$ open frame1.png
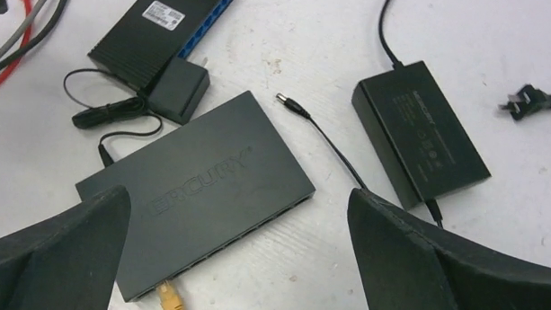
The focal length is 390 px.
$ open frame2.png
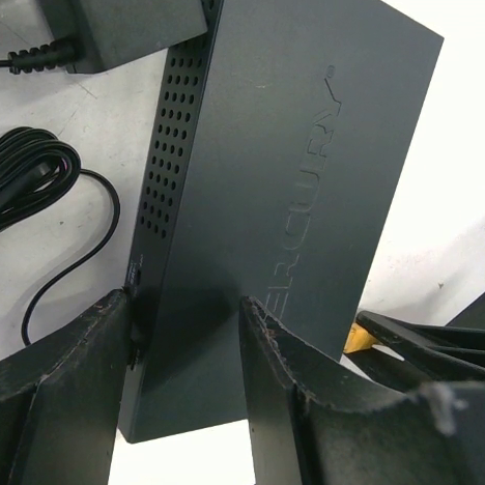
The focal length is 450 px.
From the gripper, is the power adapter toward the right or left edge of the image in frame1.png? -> right
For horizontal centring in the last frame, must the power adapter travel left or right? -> right
